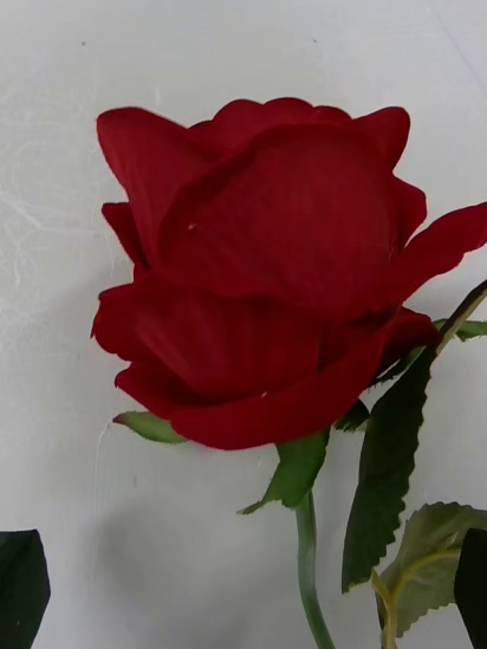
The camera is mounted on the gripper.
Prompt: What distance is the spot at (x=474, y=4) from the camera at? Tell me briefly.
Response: Looks like 156 millimetres.

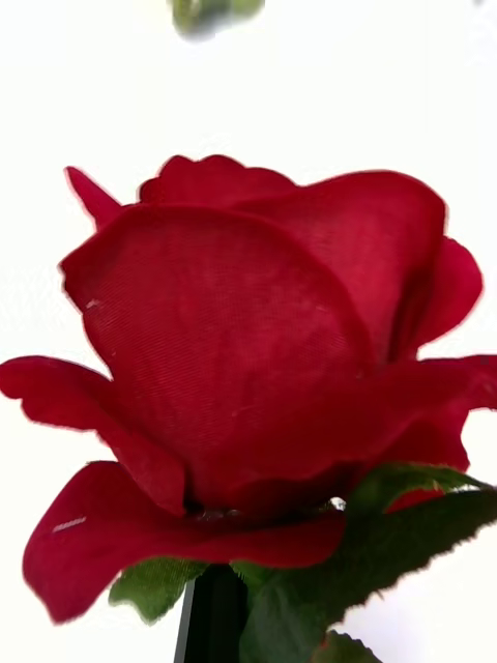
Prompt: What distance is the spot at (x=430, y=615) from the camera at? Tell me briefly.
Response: Looks like 252 millimetres.

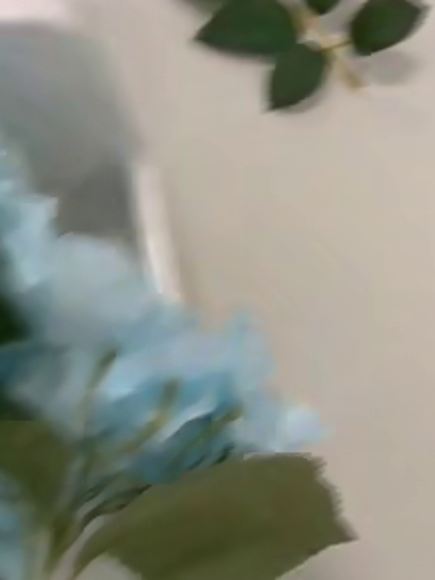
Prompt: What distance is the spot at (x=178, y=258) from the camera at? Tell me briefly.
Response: Looks like 397 millimetres.

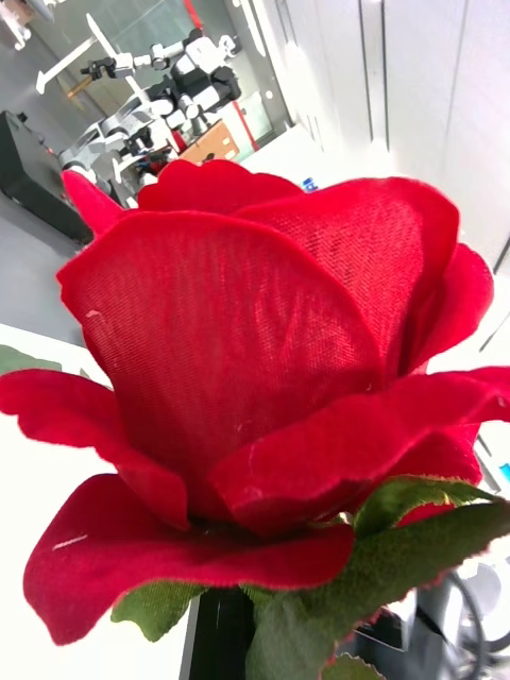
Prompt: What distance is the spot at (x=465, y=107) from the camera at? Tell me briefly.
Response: Looks like 3053 millimetres.

